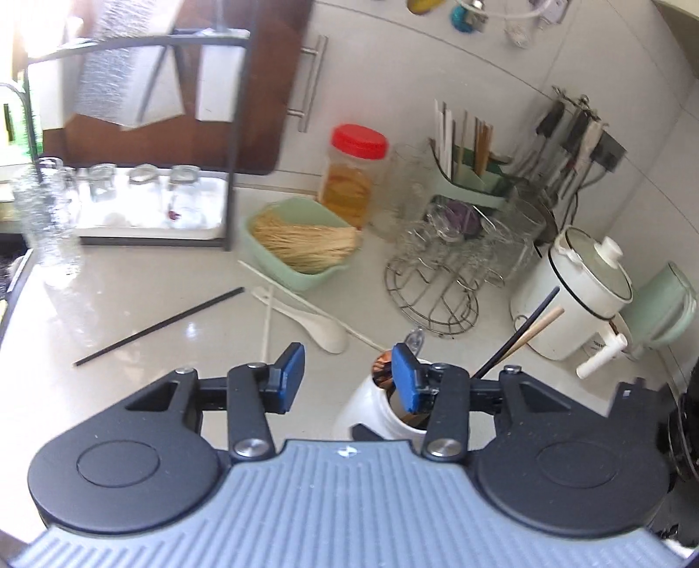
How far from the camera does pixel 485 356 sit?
1.511 ft

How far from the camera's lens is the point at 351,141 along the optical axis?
462 millimetres

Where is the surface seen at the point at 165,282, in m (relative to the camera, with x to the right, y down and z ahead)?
(-0.242, 0.008, 0.386)

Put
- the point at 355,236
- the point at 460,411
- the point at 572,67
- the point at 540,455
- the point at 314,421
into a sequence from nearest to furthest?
1. the point at 540,455
2. the point at 460,411
3. the point at 314,421
4. the point at 355,236
5. the point at 572,67

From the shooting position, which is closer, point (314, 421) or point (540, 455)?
point (540, 455)

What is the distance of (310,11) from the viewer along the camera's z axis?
352 mm

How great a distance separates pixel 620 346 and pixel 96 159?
0.88 m

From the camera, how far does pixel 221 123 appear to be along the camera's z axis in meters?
0.41

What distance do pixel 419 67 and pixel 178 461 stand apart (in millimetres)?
579

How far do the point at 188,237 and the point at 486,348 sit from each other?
0.48 m

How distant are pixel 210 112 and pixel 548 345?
0.60 m

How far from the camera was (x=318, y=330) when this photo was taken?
1.292 feet

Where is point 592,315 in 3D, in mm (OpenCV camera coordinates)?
(377, 61, 403)

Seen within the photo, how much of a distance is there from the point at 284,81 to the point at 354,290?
32.3 cm

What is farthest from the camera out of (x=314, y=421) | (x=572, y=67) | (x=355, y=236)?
(x=572, y=67)

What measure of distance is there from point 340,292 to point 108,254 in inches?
13.87

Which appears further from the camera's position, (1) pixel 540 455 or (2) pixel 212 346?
(2) pixel 212 346

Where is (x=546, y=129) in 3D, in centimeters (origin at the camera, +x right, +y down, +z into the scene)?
(38.9, -28.8, 51.5)

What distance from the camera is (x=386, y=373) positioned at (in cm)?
23.8

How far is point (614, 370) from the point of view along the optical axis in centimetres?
53.3

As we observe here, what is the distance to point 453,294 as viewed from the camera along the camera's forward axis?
21.00 inches

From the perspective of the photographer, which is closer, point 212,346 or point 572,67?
point 212,346

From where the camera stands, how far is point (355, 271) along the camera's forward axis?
1.666 feet
